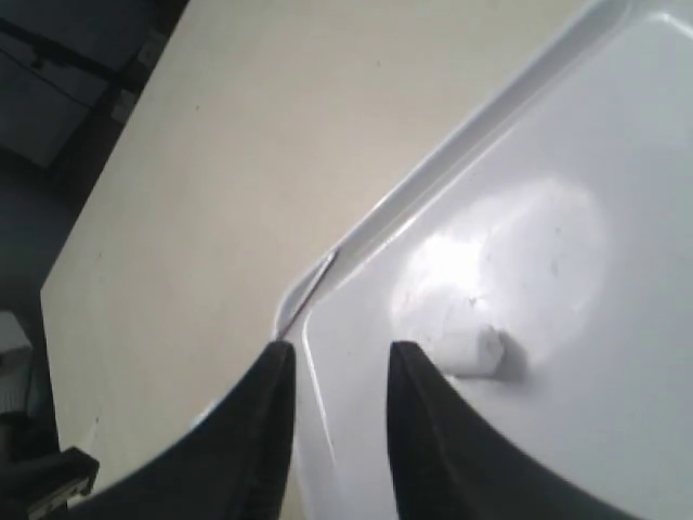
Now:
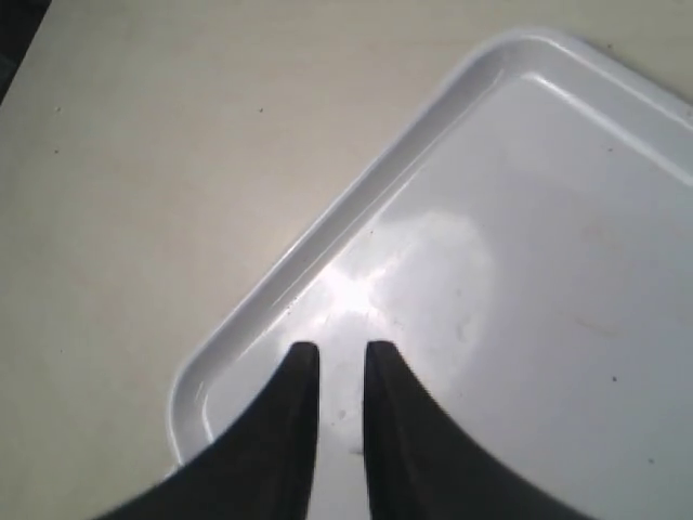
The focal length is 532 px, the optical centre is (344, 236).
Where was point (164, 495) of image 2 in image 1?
on the gripper
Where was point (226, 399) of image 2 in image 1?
[324, 323]
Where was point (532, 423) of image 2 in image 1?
[617, 358]
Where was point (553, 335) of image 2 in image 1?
[651, 274]
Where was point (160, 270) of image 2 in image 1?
[275, 208]
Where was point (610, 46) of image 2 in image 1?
out of view
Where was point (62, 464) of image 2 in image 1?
[182, 371]
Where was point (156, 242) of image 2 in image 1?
[273, 183]
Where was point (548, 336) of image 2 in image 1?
[645, 275]
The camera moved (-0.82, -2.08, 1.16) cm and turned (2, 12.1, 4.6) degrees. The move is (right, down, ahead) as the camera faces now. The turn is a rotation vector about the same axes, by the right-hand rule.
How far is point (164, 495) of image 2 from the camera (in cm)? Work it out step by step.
Same point in image 1: it moves with the camera, so can't triangulate
Depth by eye ≈ 6.3 cm
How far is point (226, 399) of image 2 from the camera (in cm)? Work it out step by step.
Same point in image 1: (324, 323)
Lens distortion: small
With the camera's turn undone = (324, 323) rotated by (-2, -12.1, -4.6) degrees = (217, 351)
Parallax in y = 351 - 399 = -48 px
Pixels from centre = 351 - 236 = 115 px
Depth = (focal length · move down - pixels from centre · move ahead) / parallax = (532 · (-2.08) - 115 · 1.16) / (-48) = (-1106.56 - 133.4) / (-48) = -1239.96 / (-48) = 25.8 cm
